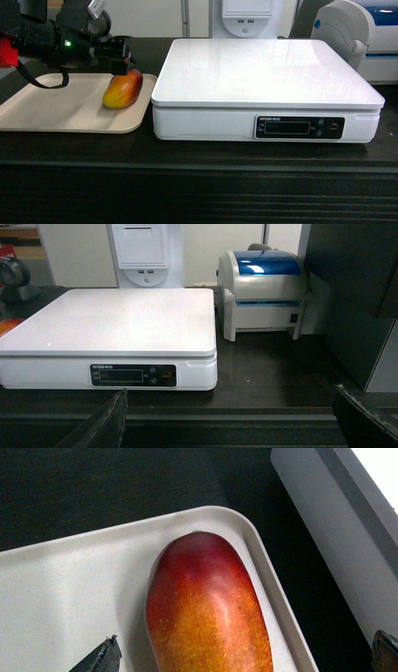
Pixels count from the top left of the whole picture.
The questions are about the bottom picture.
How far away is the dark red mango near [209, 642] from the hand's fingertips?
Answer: About 0.042 m.
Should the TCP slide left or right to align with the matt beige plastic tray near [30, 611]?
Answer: Left.
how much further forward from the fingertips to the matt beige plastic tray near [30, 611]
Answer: About 0.085 m.
